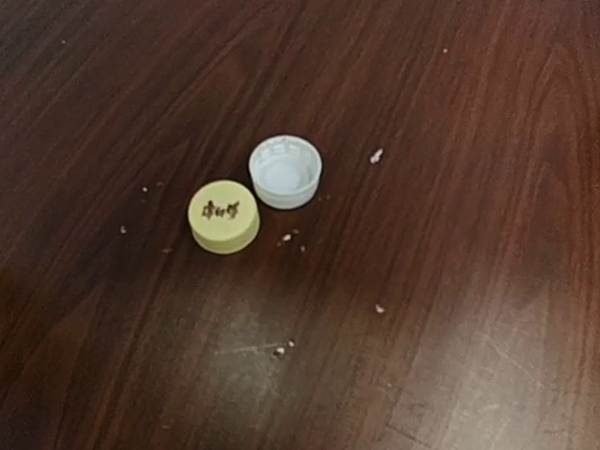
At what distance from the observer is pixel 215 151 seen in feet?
0.683

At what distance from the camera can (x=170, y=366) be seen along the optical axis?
6.37 inches

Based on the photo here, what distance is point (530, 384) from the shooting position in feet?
0.520

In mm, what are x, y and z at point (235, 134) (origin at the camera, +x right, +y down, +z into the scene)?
(-32, -45, 213)

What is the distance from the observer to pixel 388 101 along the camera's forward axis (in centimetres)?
22.5

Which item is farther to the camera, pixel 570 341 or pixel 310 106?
pixel 310 106

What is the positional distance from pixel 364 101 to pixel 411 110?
25 mm

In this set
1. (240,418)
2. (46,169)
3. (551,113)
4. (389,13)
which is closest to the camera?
(240,418)

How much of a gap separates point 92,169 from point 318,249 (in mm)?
121

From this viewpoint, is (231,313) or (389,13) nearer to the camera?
(231,313)

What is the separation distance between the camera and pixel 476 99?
0.230 meters

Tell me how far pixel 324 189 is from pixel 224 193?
46mm

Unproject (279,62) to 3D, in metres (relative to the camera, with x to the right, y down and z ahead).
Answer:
(-0.013, -0.092, 0.237)

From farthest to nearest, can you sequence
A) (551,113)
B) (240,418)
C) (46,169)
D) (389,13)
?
(389,13) → (551,113) → (46,169) → (240,418)

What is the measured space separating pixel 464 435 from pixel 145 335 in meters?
0.135

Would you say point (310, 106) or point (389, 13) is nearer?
point (310, 106)

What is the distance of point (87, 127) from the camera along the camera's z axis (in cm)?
21.6

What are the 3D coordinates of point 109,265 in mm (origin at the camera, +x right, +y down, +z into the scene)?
(-85, 17, 181)

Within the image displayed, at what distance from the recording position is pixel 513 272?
7.17 inches

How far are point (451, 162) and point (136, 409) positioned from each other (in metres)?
0.183

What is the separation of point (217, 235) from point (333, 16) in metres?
0.170

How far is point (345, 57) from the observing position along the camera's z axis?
0.790 ft

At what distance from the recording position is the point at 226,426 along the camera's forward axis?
0.152 meters
